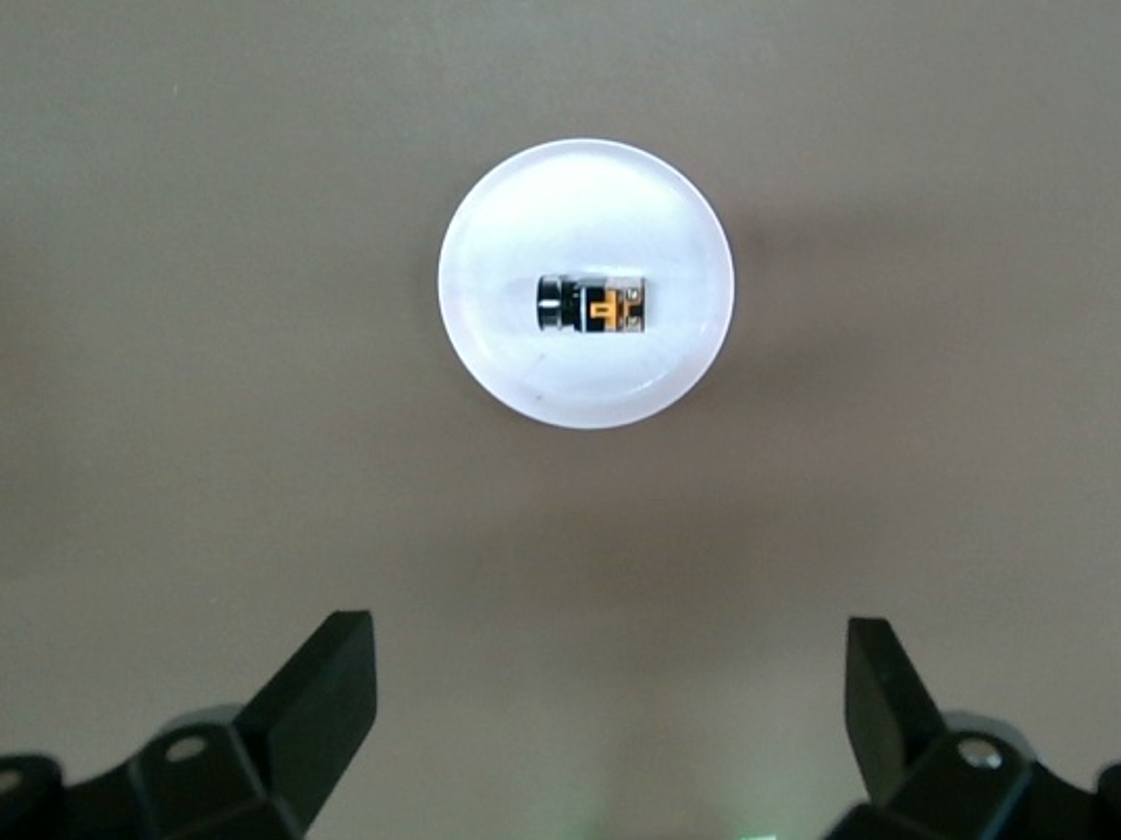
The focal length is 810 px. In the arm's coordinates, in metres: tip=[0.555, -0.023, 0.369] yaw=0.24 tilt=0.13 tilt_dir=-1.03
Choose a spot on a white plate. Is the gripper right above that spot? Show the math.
White plate: at (570, 206)
Spot straight below the gripper: (625, 307)
Offset right in the picture ≈ -0.033 m
Offset up in the picture ≈ 0.060 m
Picture right, in the arm's axes = (cos(yaw), sin(yaw)) = (cos(0.24), sin(0.24)) = (0.971, 0.238)
Picture up, in the arm's axes = (-sin(yaw), cos(yaw)) = (-0.238, 0.971)
Move = offset right * picture right + offset up * picture up = -0.033 * (0.971, 0.238) + 0.060 * (-0.238, 0.971) = (-0.046, 0.050) m
New position = tip + move = (0.555, -0.023) + (-0.046, 0.050) = (0.509, 0.027) m
Distance to move = sqrt((-0.046)^2 + 0.050^2) = 0.068 m
Lined up (within 0.02 m)? 0.068 >= 0.02, so no
